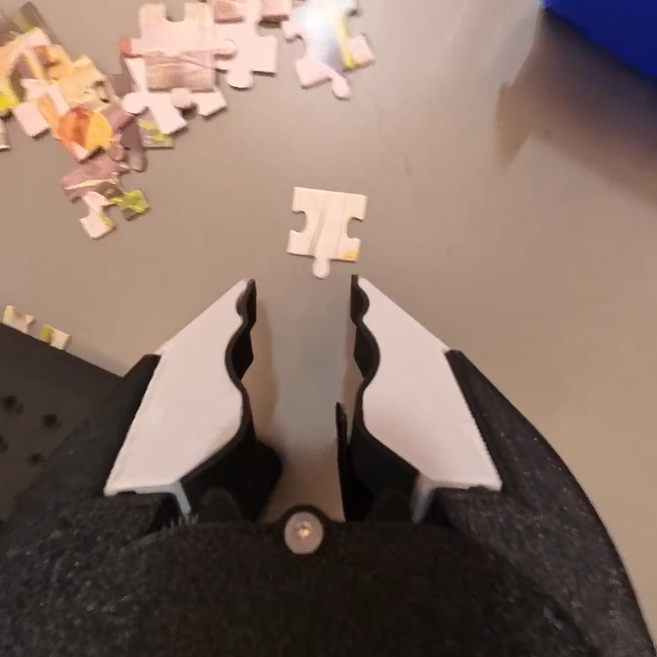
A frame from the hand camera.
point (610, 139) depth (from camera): 6.3 in
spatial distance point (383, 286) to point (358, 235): 1.1 in
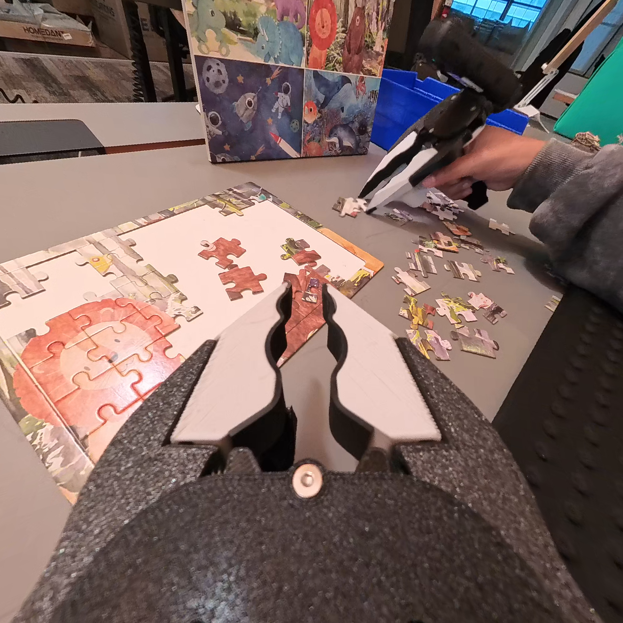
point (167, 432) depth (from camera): 2.5 in
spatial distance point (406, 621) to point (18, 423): 8.2 in
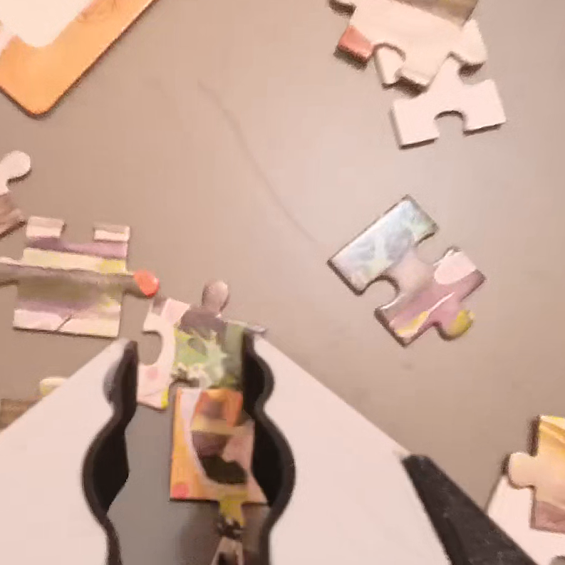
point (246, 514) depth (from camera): 6.0 in
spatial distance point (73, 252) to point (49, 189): 0.9 in
